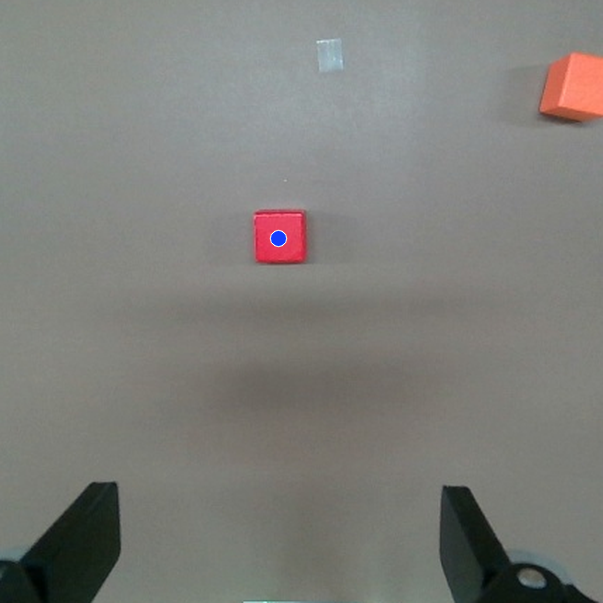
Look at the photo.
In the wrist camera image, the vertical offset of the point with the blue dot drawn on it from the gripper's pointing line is 0.081 meters up.
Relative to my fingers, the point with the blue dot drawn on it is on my left.
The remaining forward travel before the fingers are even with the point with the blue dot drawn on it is 0.378 meters.
